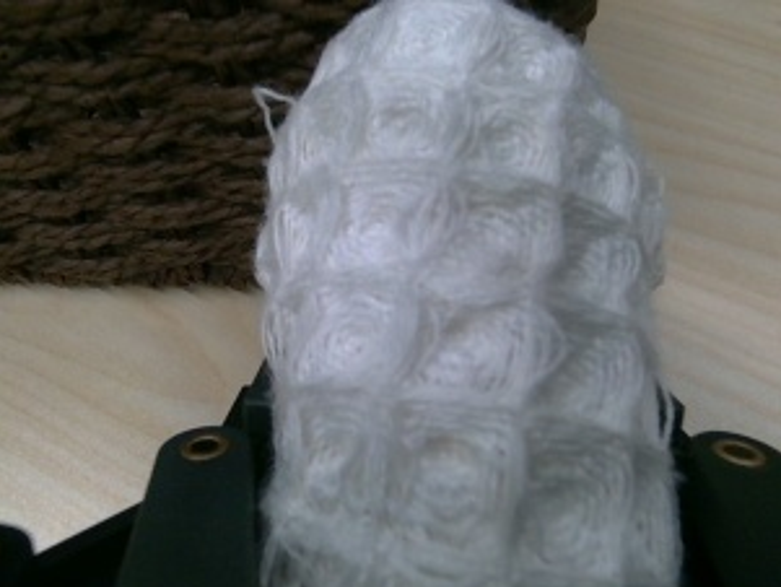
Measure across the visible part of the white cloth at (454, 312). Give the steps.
True size ≈ 4.9 cm
Endpoints: (266, 315), (650, 309)
Apparent size = √((650 - 266)² + (315 - 309)²) = 384 px
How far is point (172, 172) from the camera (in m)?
0.112
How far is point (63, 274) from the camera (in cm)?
14.4
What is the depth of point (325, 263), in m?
0.069
